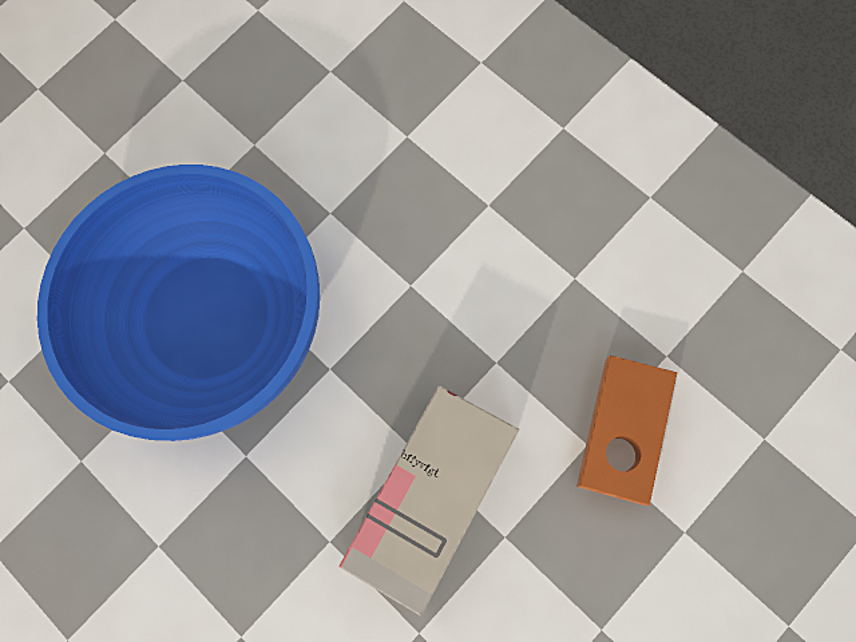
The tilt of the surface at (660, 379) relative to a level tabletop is 0°.
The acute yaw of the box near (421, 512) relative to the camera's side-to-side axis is 61°.
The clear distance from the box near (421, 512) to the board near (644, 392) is 3.2 centimetres.
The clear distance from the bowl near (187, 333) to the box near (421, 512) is 5.7 centimetres.
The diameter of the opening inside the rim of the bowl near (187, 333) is 11.7 centimetres.
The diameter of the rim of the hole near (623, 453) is 1.6 centimetres.
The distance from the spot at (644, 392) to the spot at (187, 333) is 21.8 centimetres.
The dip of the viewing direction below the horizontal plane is 76°.
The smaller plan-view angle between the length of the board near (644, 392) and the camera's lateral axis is 74°.
